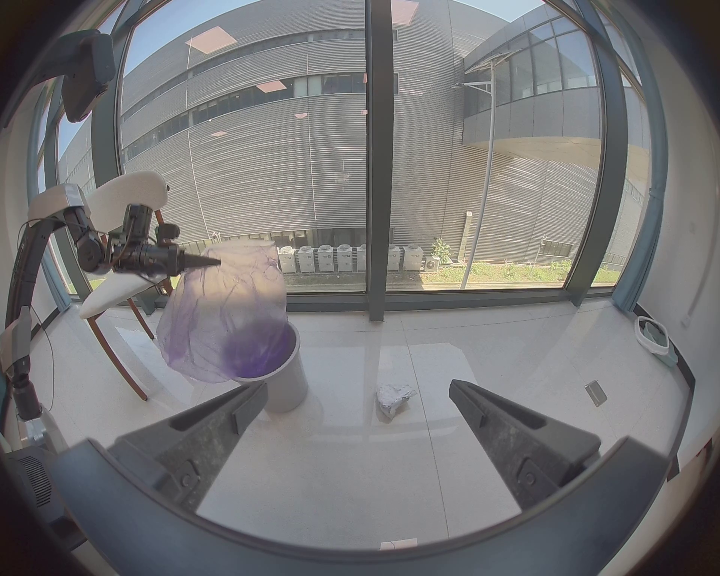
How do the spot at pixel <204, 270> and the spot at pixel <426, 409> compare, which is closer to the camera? The spot at pixel <204, 270>.
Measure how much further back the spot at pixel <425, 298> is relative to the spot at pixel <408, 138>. Approx. 33.1 centimeters.
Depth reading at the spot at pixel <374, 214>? Approx. 62.9 centimeters.
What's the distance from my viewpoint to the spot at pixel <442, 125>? Approx. 59.0 centimeters.
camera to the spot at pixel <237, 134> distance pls Approx. 59.2 centimeters.
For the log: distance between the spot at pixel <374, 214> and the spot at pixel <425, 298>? Approx. 52.6 centimeters.
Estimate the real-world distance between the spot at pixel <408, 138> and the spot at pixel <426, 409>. Approx. 96.2 centimeters.
